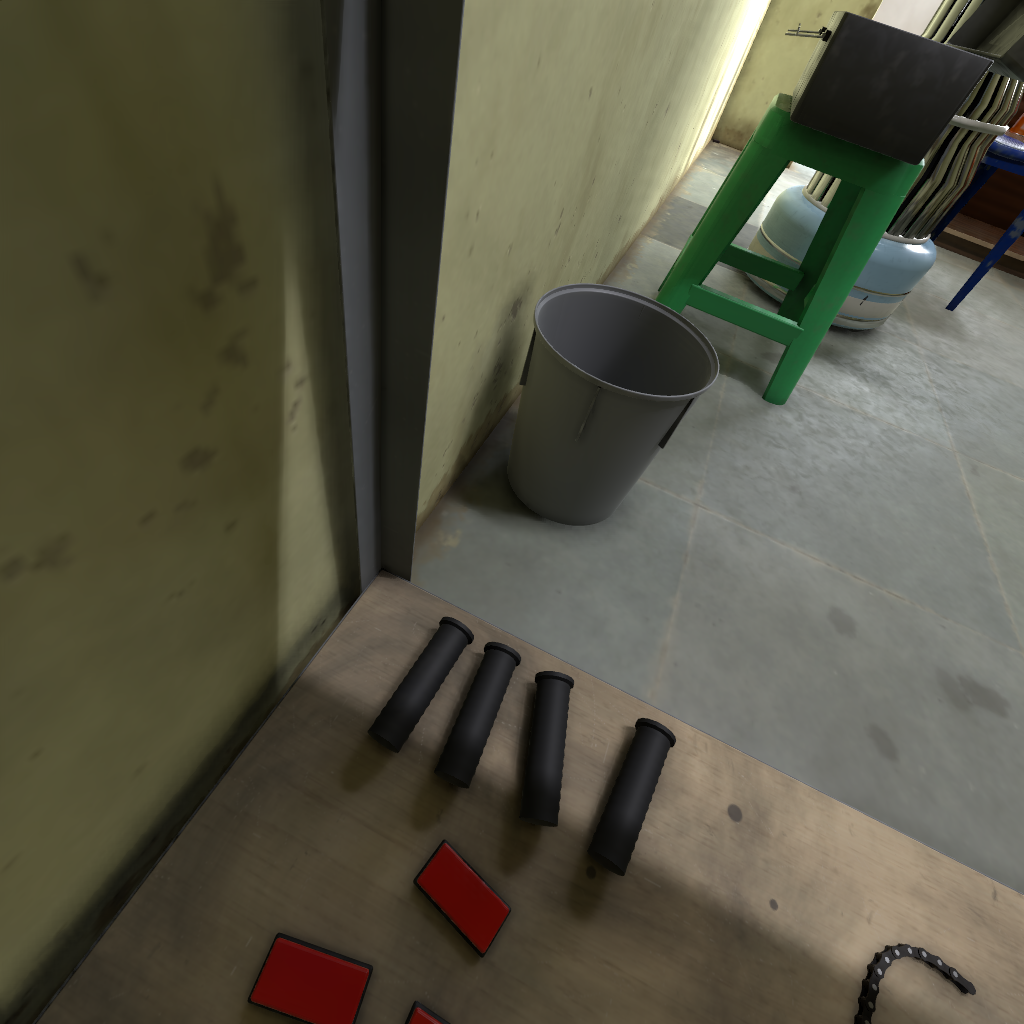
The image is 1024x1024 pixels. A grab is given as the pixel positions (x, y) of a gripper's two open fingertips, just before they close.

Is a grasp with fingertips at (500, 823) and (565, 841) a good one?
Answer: No

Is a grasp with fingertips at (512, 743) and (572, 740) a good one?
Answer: Yes

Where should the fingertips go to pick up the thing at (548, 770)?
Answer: [[514, 742], [569, 753]]

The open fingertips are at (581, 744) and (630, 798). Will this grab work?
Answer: No

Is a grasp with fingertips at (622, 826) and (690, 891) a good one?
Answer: No

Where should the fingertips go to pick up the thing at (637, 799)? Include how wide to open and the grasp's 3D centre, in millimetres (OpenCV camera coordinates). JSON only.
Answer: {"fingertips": [[601, 775], [654, 811]], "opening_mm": 53, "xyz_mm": [101, 247, 422]}

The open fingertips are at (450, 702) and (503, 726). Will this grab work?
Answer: Yes

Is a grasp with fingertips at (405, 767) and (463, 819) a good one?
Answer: No

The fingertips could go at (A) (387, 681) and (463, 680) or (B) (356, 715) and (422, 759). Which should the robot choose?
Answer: A

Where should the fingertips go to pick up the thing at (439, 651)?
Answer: [[398, 671], [446, 700]]

